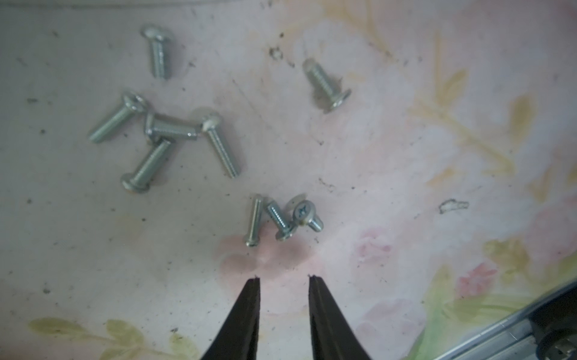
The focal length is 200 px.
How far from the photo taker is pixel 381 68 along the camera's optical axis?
7.6 cm

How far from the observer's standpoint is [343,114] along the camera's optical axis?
0.265 feet

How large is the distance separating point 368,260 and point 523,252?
10.9 centimetres

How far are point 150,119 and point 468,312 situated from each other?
0.750ft

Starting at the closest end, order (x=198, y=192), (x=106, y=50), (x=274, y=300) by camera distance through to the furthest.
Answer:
(x=106, y=50)
(x=198, y=192)
(x=274, y=300)

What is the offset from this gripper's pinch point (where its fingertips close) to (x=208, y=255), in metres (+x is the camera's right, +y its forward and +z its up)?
(-0.037, 0.002, 0.015)

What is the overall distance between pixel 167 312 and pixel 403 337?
0.534 feet

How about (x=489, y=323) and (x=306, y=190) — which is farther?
(x=489, y=323)

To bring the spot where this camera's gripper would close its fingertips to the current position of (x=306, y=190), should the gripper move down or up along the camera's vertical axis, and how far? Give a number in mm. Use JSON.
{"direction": "up", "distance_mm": 45}

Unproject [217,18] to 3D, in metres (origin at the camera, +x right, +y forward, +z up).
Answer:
(-0.021, 0.064, 0.047)

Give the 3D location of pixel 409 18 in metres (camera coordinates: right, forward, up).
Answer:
(0.044, 0.071, 0.052)

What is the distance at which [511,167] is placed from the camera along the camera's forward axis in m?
0.103

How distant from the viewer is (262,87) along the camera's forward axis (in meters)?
0.073

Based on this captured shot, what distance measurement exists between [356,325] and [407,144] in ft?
0.383

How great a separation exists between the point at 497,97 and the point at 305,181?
90mm

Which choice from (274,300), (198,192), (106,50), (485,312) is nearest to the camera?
(106,50)

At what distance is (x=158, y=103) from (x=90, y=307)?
0.340 ft

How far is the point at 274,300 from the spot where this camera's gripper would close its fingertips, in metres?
0.027

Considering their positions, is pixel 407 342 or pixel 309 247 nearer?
pixel 309 247

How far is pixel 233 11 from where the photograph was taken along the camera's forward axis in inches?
2.50

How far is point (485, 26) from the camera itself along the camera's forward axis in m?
0.076

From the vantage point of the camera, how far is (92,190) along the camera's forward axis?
0.078 meters

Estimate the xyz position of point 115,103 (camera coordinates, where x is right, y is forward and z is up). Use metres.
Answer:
(-0.057, 0.068, 0.023)

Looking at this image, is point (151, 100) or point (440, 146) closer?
point (151, 100)

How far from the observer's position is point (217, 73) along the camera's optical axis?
0.069m

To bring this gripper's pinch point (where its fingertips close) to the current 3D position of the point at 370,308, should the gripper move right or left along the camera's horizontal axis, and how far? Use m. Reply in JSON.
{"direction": "right", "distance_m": 0.055}

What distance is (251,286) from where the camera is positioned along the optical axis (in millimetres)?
86
